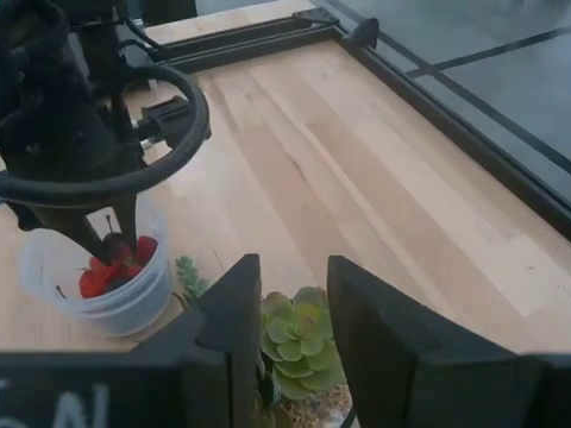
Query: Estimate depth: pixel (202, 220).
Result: 40 cm
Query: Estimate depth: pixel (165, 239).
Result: 29 cm
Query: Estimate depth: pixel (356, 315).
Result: 8 cm
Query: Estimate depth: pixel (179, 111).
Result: 26 cm
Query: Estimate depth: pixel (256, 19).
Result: 70 cm
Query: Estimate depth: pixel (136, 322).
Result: 29 cm
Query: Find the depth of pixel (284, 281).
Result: 35 cm
